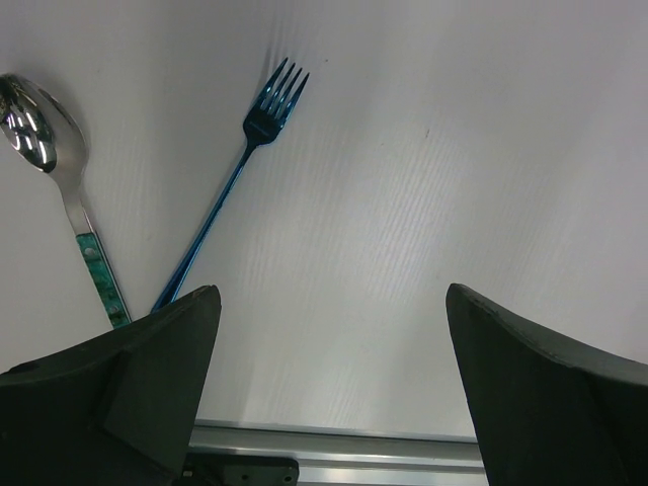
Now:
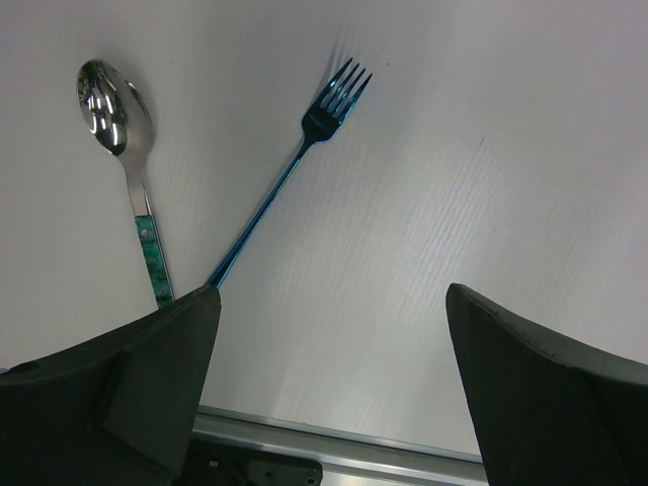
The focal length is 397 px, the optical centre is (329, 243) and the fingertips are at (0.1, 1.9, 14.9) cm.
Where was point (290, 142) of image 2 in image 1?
[233, 146]
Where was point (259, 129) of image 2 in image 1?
[199, 135]
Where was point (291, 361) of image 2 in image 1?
[257, 364]
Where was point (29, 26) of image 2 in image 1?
out of view
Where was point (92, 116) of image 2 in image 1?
[15, 136]
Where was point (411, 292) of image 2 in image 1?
[370, 286]
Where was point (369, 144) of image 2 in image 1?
[314, 143]
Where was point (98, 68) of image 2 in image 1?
[13, 83]
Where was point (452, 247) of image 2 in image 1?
[406, 240]
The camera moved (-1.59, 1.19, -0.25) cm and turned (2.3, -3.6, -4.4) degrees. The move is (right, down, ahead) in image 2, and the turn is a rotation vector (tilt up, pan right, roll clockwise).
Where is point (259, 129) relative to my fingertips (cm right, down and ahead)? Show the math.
In image 1: (199, 135)
Lens distortion: small
With the camera's turn undone = (199, 135) rotated by (-2.3, 3.6, 4.4) degrees = (235, 145)
Disparity in x = 235 - 259 = -24 px
Pixels from centre = 235 - 329 = -94 px
Depth = (focal length * move right - pixels from centre * move ahead) / disparity = (397 * (-1.59) - (-94) * (-0.25)) / (-24) = (-631.23 - 23.5) / (-24) = -654.73 / (-24) = 27.3 cm
Right of the camera = (x - centre x) * depth / focal length = (259 - 329) * 27.3 / 397 = -4.8 cm
Down from the camera = (y - centre y) * depth / focal length = (129 - 243) * 27.3 / 397 = -7.8 cm
Offset = (right, down, depth) - fingertips = (-4.8, -7.8, 27.3) - (0.1, 1.9, 14.9) = (-4.9, -9.7, 12.4) cm
If I closed now, would that point be between the fingertips? no
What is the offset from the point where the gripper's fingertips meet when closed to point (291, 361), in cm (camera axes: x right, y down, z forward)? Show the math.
In image 1: (257, 364)
Lens distortion: small
With the camera's turn undone = (257, 364) rotated by (-2.3, 3.6, 4.4) degrees = (272, 375)
Disparity in x = 272 - 291 = -19 px
Pixels from centre = 272 - 329 = -57 px
Depth = (focal length * move right - pixels from centre * move ahead) / disparity = (397 * (-1.59) - (-57) * (-0.25)) / (-19) = (-631.23 - 14.25) / (-19) = -645.48 / (-19) = 34.0 cm
Right of the camera = (x - centre x) * depth / focal length = (291 - 329) * 34.0 / 397 = -3.3 cm
Down from the camera = (y - centre y) * depth / focal length = (361 - 243) * 34.0 / 397 = 10.1 cm
Offset = (right, down, depth) - fingertips = (-3.3, 10.1, 34.0) - (0.1, 1.9, 14.9) = (-3.4, 8.2, 19.1) cm
If I closed now, would that point be between the fingertips? no
